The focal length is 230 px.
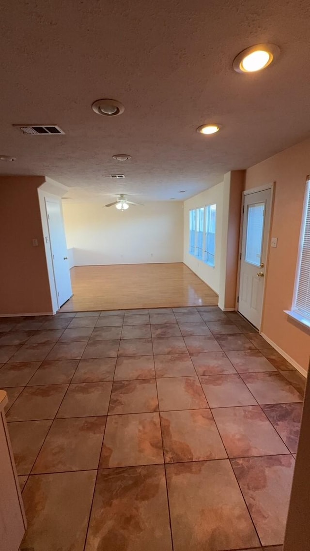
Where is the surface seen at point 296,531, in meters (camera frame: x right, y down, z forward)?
(0.51, 0.93, 0.85)

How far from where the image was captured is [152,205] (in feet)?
29.6

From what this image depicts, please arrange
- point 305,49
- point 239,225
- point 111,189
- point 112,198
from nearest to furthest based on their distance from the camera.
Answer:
point 305,49
point 239,225
point 111,189
point 112,198

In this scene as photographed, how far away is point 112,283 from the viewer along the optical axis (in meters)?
6.44

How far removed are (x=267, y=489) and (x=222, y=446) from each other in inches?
13.6

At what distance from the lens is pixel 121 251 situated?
9273mm

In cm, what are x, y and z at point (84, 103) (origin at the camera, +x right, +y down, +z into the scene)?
(-46, -113, 153)

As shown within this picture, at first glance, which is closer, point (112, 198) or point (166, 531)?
point (166, 531)

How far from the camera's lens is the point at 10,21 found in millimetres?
919

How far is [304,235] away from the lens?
7.93 feet

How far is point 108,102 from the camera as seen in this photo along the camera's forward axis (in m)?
1.52

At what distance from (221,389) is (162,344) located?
40.7 inches

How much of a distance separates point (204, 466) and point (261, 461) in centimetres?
40

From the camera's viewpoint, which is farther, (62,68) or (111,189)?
(111,189)

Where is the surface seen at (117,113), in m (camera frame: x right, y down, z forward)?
(-0.27, -1.15, 1.66)

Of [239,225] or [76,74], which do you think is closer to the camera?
[76,74]

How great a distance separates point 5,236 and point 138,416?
3694mm

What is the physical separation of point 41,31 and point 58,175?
2.99 meters

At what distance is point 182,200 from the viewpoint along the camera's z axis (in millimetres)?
8656

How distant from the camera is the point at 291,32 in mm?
1009

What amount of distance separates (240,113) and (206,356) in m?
2.46

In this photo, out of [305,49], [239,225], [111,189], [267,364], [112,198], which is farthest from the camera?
[112,198]

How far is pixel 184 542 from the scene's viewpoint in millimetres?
1196
